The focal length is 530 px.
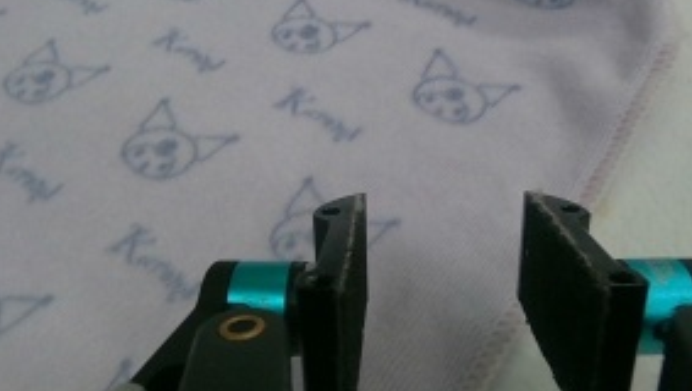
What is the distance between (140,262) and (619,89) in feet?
0.446

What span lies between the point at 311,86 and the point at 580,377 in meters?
0.113

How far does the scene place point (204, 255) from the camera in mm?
115

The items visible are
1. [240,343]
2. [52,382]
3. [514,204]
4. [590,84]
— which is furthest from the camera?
[590,84]

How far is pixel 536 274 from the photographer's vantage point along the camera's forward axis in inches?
3.49

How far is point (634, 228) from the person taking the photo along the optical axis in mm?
127

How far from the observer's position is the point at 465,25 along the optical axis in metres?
0.172

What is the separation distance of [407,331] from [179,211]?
0.059 meters

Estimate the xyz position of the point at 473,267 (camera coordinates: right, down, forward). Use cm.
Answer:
(2.8, 1.6, 11.6)

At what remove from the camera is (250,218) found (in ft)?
0.401

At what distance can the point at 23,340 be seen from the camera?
0.337 feet

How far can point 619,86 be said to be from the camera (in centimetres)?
15.1

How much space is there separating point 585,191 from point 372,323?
0.063m

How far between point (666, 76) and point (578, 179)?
57 mm

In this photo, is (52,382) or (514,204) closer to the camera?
(52,382)

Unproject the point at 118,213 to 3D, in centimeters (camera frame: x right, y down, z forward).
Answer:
(-5.2, 0.4, 12.7)

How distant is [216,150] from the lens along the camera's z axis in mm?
141

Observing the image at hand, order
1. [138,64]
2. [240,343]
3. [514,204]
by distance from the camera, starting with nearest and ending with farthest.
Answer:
[240,343], [514,204], [138,64]

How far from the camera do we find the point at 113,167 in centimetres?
14.0

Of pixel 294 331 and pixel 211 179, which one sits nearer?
pixel 294 331

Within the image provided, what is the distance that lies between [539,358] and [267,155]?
0.265ft

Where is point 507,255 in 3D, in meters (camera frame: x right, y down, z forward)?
(0.034, 0.013, 0.109)

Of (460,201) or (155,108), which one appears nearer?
(460,201)
